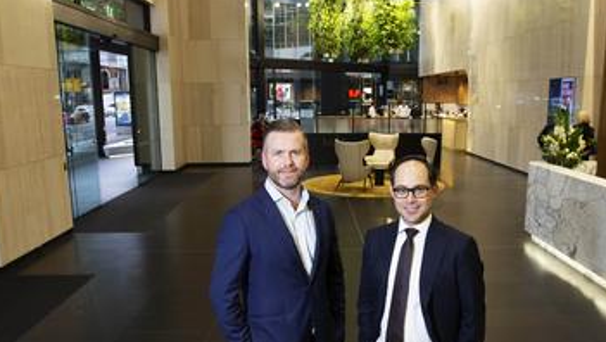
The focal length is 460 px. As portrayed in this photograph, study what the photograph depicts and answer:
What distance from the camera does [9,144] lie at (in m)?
5.31

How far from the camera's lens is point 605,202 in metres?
4.30

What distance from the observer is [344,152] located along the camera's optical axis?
9.27m

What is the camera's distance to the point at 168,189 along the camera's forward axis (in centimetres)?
969

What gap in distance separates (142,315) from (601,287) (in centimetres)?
441

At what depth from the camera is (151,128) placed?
36.7 feet

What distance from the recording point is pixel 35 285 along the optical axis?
4981 millimetres

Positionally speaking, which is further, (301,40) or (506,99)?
(301,40)

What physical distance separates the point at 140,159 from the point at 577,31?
961 centimetres

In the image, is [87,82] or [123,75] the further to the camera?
[123,75]

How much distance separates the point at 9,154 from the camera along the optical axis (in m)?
5.32

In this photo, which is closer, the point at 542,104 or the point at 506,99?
the point at 542,104

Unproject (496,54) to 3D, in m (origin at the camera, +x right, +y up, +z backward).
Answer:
(5.39, 3.25, -12.16)

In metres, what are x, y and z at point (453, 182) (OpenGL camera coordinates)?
(3.34, -0.23, -9.88)

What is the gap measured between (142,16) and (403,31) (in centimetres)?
875

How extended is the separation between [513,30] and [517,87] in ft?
4.84

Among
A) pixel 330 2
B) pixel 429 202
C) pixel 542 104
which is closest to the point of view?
pixel 429 202

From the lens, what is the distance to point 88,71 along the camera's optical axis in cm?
811

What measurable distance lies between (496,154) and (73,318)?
11.0 metres

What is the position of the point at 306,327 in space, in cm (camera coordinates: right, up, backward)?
(2, -61, -185)

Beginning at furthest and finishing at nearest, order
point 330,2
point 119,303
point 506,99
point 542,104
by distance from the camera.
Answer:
1. point 330,2
2. point 506,99
3. point 542,104
4. point 119,303

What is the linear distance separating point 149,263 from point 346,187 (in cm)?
483

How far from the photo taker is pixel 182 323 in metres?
4.08
